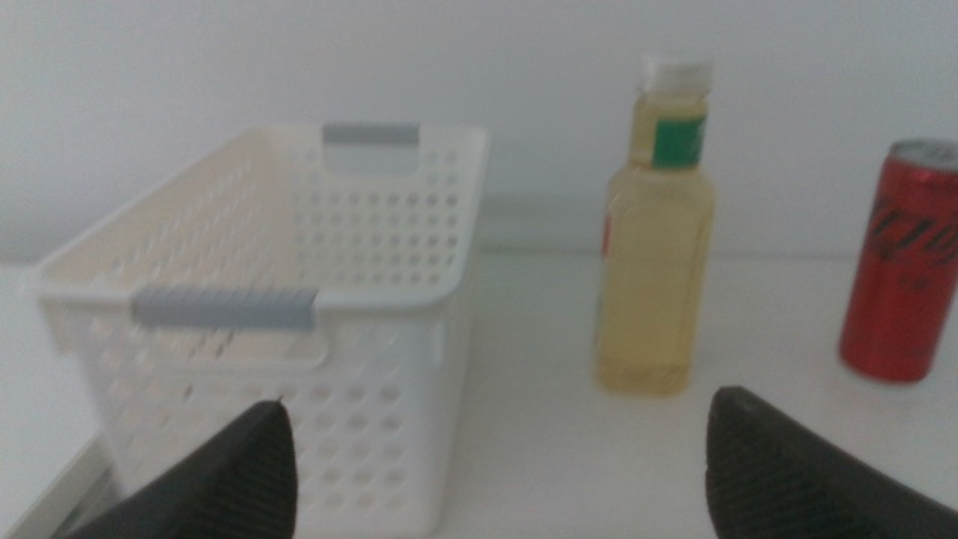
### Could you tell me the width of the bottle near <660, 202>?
2.3 in

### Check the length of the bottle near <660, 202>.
8.3 in

